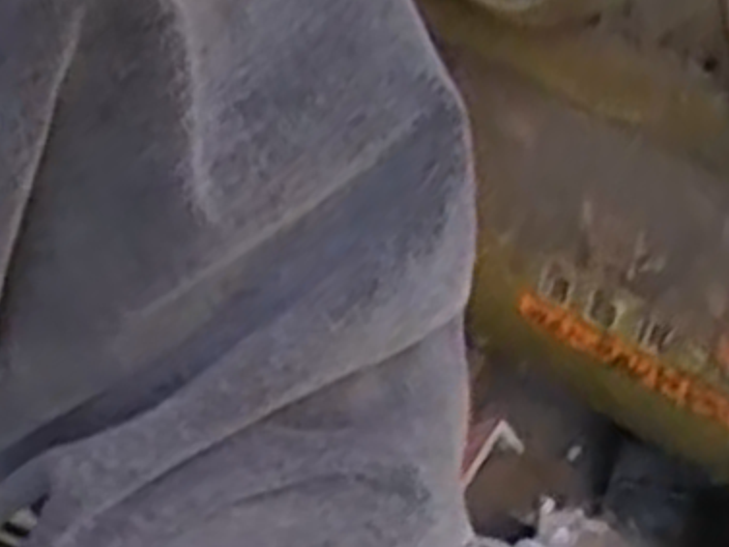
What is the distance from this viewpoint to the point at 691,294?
37.29 inches

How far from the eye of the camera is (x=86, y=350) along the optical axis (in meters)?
0.28

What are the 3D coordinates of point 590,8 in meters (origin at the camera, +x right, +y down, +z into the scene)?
(0.135, -0.158, 0.893)

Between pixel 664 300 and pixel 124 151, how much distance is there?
74.8cm

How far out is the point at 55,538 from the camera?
287 millimetres

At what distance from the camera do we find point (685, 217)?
937mm

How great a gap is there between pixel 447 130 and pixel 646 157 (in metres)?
0.67

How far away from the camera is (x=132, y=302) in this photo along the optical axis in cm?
27.2

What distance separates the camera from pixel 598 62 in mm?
936

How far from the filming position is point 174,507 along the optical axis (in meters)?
0.28

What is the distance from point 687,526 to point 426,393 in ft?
3.06

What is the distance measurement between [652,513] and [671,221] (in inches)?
14.79

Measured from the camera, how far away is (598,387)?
1.07 metres

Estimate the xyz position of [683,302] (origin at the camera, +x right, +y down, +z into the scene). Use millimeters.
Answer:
(204, 19, 951)

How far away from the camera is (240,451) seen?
0.29 m

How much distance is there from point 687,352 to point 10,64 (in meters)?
0.79

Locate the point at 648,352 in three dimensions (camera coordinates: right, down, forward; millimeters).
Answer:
(185, 52, 962)

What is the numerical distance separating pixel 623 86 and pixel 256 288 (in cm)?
66.9
